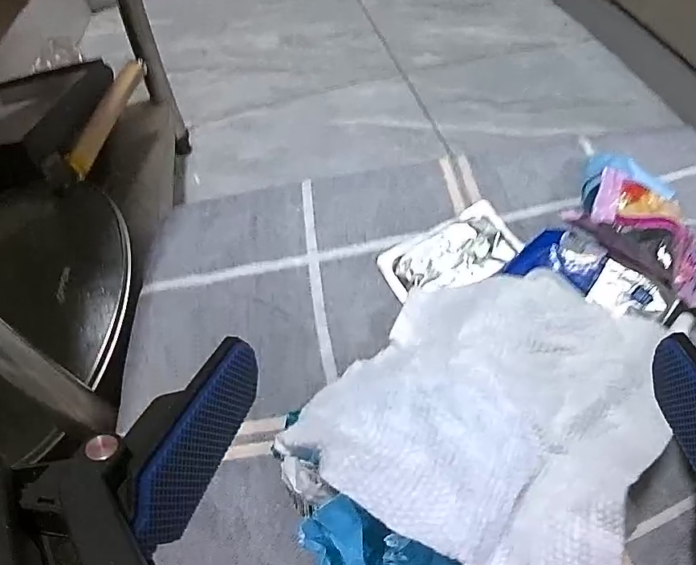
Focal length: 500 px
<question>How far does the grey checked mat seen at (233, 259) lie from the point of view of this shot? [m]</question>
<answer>Somewhere near 0.370 m.</answer>
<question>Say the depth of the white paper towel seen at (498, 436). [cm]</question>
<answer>20.6 cm from the camera.</answer>
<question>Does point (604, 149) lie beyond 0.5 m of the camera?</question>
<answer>no</answer>
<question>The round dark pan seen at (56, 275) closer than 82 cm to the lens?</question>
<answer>yes</answer>
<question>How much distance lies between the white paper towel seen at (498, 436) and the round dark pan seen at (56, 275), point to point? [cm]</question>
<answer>I get 37.1 cm.</answer>
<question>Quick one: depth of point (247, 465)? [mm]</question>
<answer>Somewhere near 284 mm.</answer>
